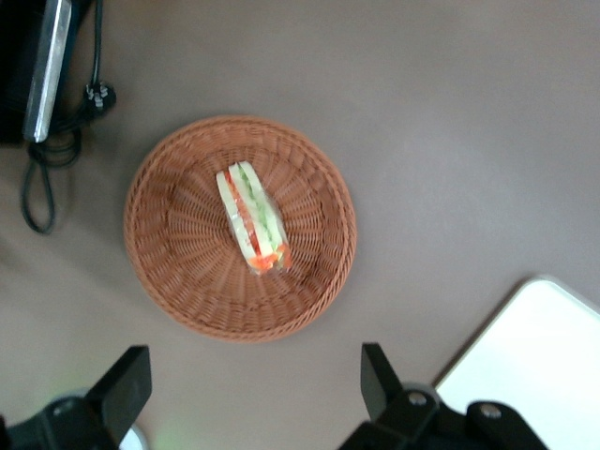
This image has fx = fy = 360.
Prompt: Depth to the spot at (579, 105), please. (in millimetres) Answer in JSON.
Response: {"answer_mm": 467}

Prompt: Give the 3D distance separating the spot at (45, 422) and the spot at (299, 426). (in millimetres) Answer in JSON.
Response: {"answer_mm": 557}

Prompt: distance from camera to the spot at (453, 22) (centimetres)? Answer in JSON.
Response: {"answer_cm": 44.9}

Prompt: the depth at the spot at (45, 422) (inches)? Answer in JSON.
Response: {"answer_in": 3.5}

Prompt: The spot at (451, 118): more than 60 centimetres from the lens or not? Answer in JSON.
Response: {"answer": false}

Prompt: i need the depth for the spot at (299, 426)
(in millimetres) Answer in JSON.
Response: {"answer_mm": 576}

